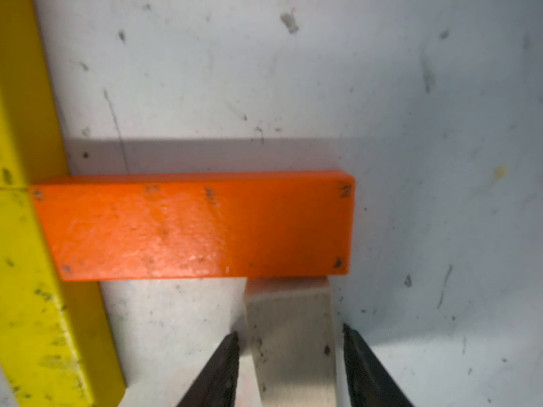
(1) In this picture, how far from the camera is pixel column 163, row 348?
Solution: 10 centimetres
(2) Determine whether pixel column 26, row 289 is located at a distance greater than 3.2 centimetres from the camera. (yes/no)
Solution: yes
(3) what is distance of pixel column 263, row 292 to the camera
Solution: 7 centimetres
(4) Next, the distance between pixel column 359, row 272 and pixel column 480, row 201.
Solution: 5 centimetres
